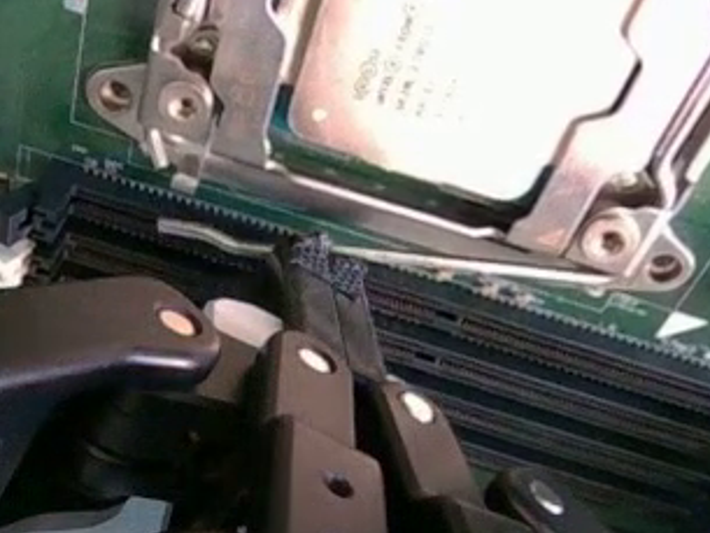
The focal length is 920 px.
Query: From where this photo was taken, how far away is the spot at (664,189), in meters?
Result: 0.145
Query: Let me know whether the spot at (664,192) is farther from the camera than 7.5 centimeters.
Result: yes
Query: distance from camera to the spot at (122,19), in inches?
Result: 5.6
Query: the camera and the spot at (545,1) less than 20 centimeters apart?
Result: yes
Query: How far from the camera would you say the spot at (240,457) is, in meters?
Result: 0.106
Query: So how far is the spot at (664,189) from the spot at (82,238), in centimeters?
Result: 9.5
